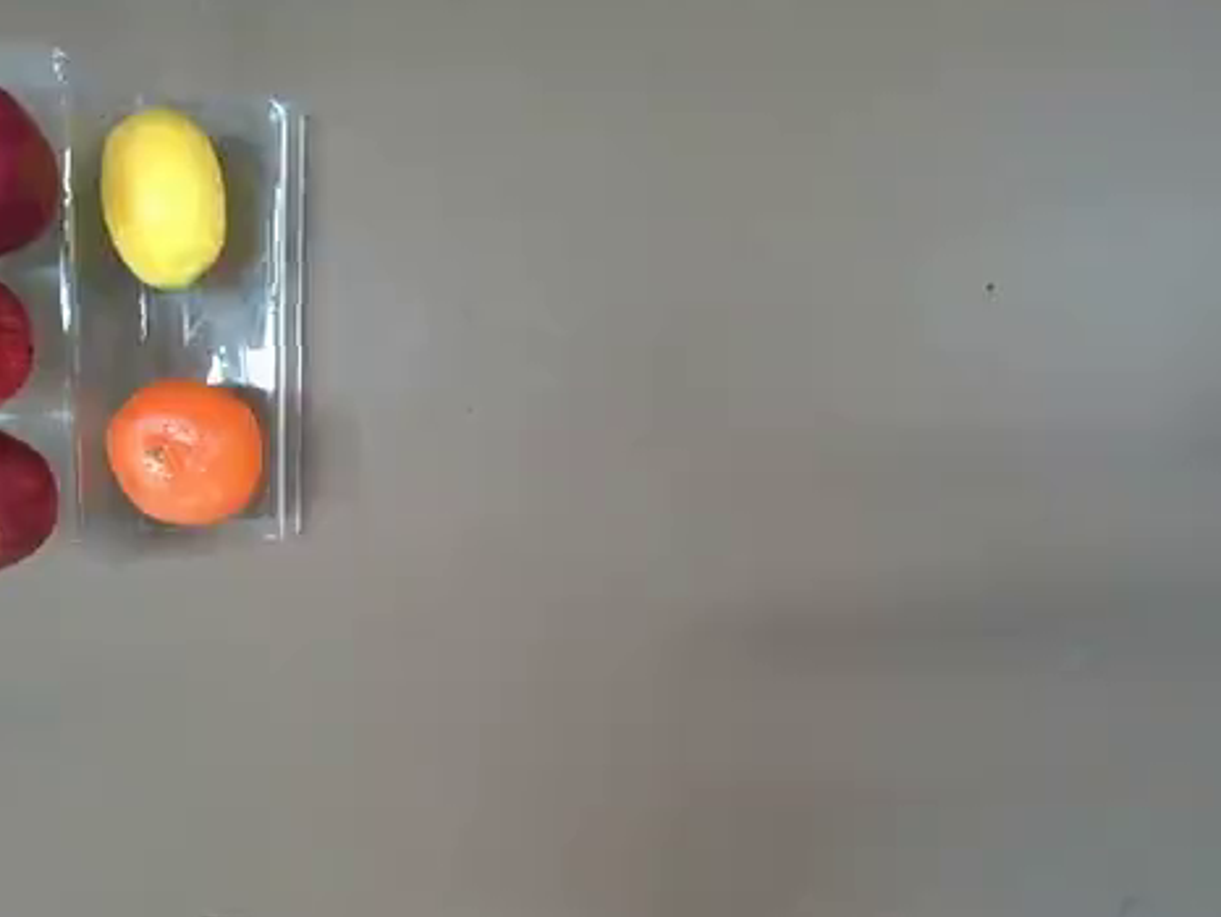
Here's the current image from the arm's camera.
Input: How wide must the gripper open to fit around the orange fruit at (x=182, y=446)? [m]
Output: Probably around 0.073 m.
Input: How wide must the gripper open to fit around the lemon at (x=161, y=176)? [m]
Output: Probably around 0.054 m.
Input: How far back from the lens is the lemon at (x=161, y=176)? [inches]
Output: Roughly 18.5 in from the viewpoint.
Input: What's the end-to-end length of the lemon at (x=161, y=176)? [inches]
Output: 3.2 in or so.
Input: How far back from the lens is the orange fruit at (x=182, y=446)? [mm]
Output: The orange fruit at (x=182, y=446) sits about 496 mm away.
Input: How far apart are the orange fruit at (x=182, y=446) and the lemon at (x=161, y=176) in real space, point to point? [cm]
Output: Estimated: 12.5 cm.
